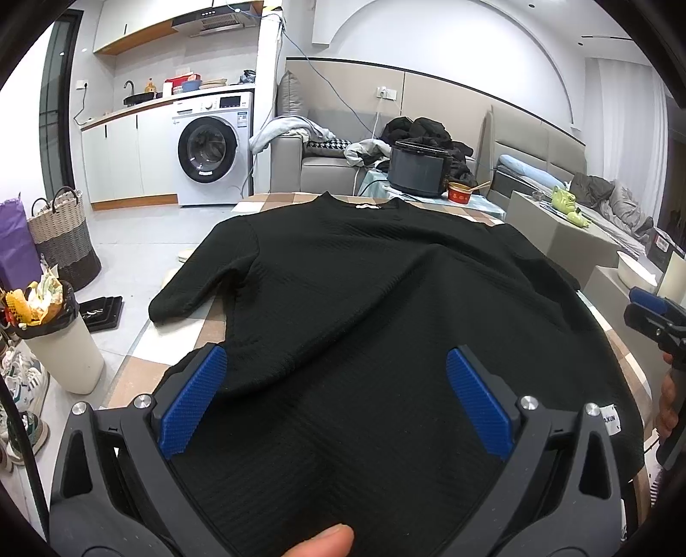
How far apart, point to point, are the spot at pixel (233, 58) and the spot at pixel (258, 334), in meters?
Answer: 2.495 meters.
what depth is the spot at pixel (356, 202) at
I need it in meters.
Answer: 0.593 meters.
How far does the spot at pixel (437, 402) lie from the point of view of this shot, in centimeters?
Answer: 17.3 centimeters.
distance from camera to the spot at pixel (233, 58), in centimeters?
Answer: 161.9 centimeters.
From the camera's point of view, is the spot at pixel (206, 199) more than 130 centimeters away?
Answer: Yep.
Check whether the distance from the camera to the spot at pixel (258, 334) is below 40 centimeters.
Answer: Yep.
